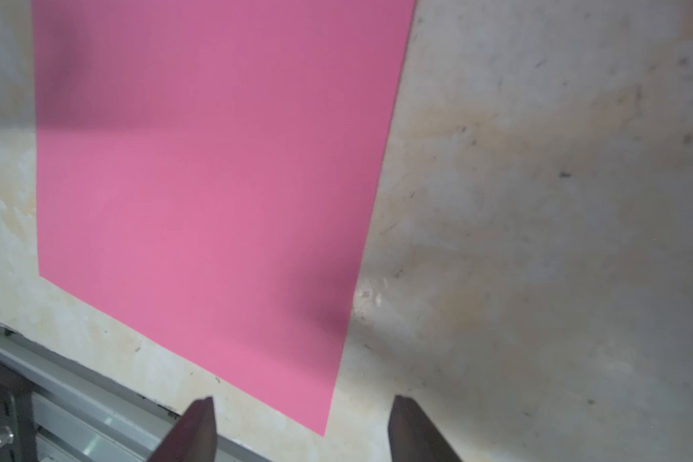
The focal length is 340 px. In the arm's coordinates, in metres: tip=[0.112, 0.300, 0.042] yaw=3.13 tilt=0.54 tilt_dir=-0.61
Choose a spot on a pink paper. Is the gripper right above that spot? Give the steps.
Pink paper: pixel (223, 11)
Going straight down, the gripper lands at: (344, 349)
Offset right in the picture: about -0.047 m
Offset up in the picture: about 0.111 m
Picture right, in the arm's axes = (cos(yaw), sin(yaw)) = (cos(3.13), sin(3.13)) = (-1.000, 0.012)
Picture up, in the arm's axes = (-sin(yaw), cos(yaw)) = (-0.012, -1.000)
Move = offset right * picture right + offset up * picture up = -0.047 * (-1.000, 0.012) + 0.111 * (-0.012, -1.000) = (0.046, -0.112) m
Goal = tip + move = (0.112, 0.300) + (0.046, -0.112) = (0.158, 0.188) m
Length of the move = sqrt(0.046^2 + (-0.112)^2) = 0.121 m
Lined up (within 0.02 m)? 0.121 >= 0.02, so no
